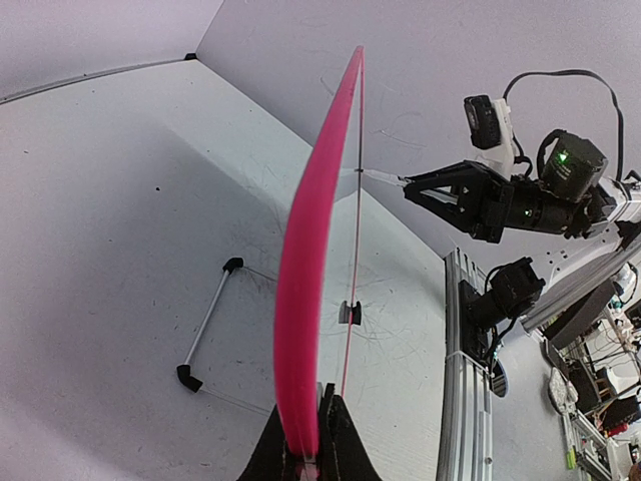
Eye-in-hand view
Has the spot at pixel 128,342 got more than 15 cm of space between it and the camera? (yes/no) yes
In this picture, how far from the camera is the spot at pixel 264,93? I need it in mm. Maybe 690 mm.
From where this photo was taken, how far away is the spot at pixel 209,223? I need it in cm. About 38.8 cm.
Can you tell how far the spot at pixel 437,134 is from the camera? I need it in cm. Depth: 63.0 cm.
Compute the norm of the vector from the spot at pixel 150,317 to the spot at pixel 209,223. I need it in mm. approx 144 mm
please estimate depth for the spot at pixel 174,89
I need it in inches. The spot at pixel 174,89 sits about 20.8 in away.
